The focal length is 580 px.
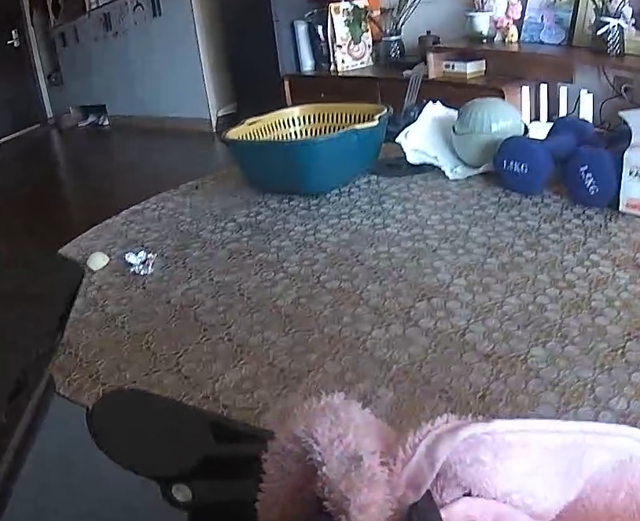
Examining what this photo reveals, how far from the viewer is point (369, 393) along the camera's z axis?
0.340 meters

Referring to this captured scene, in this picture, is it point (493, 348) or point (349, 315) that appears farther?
point (349, 315)

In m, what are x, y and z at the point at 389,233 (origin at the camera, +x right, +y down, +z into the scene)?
(0.064, -0.026, 0.545)

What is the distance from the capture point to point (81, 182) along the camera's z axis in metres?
3.062

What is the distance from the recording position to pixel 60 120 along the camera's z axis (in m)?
4.787

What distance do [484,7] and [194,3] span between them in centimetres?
169.9

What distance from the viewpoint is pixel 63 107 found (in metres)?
4.813

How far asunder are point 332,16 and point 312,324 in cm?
229.9

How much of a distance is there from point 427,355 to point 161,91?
3.616 metres

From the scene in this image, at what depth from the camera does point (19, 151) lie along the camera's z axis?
14.282 ft

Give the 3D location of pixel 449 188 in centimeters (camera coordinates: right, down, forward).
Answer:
(14.0, -8.2, 63.6)

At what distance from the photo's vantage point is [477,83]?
197.3 cm

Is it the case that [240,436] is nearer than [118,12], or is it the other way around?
[240,436]

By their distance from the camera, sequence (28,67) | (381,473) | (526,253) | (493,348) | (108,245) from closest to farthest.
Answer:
1. (381,473)
2. (493,348)
3. (526,253)
4. (108,245)
5. (28,67)

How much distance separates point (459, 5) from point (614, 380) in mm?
2250

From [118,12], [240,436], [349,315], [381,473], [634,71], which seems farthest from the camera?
[118,12]

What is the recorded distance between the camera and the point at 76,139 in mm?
4191

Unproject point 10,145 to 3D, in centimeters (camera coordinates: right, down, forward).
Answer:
(-267.9, -110.0, 454.3)

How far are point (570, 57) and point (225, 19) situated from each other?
1844 millimetres

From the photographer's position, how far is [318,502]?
0.121 metres

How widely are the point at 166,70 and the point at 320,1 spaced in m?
1.315

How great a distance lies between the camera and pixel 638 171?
19.64 inches

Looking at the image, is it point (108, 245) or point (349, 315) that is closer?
point (349, 315)
